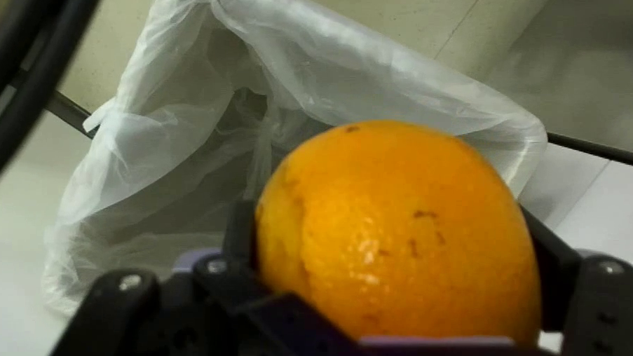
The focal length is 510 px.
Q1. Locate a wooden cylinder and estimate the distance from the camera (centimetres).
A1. I can't answer that: there isn't a wooden cylinder in the photo.

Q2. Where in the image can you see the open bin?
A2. (369, 40)

